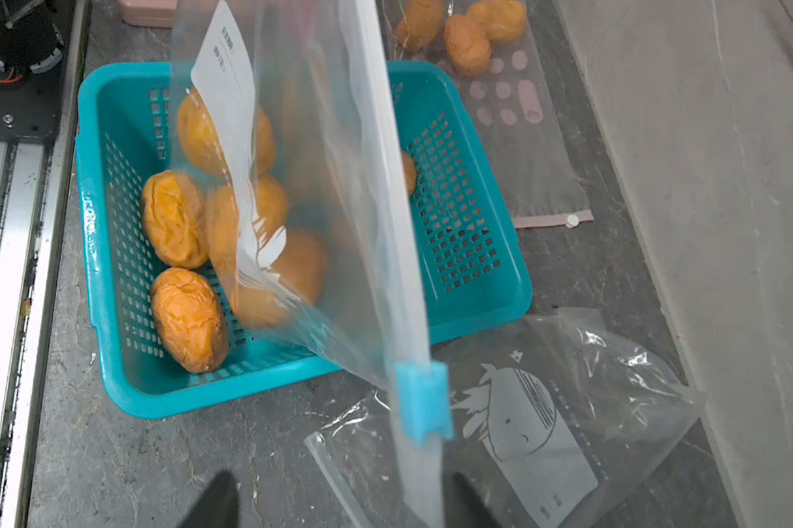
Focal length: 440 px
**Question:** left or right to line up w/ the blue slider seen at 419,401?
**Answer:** right

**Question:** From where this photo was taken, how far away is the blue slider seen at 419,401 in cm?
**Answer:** 7.3 cm

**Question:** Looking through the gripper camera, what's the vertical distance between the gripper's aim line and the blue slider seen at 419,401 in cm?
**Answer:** up 3.3 cm

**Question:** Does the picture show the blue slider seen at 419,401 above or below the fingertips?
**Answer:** above

